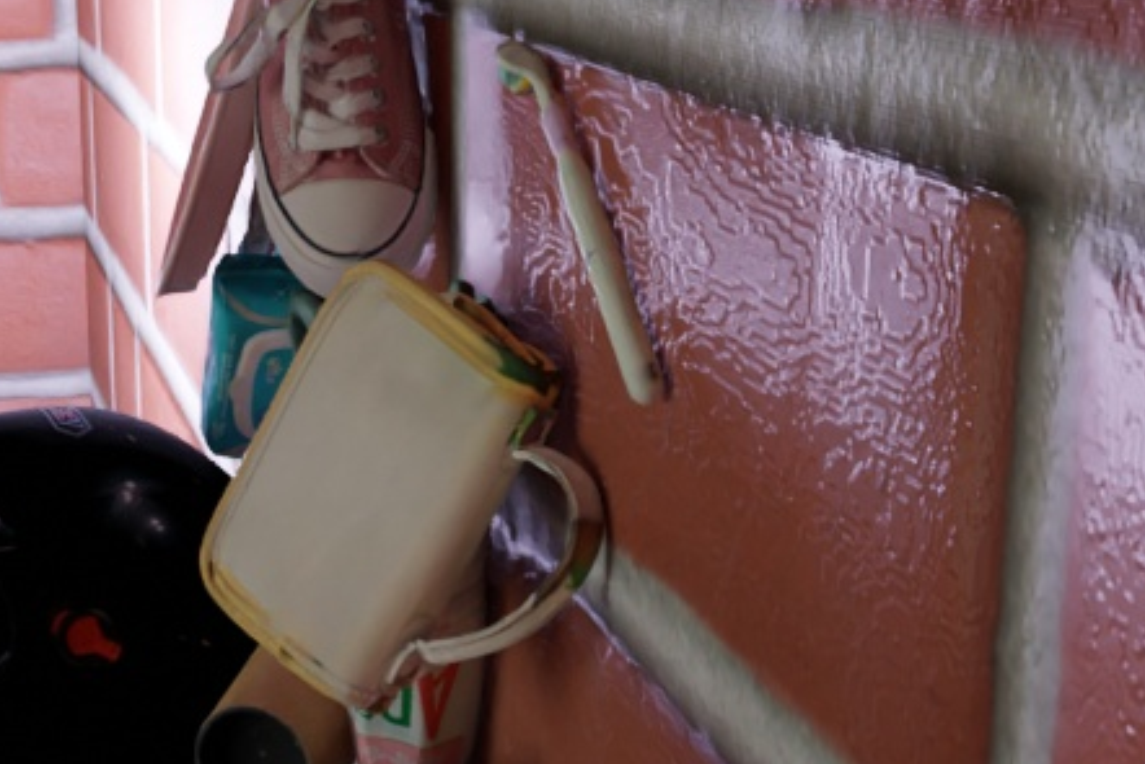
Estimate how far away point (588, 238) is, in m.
0.865
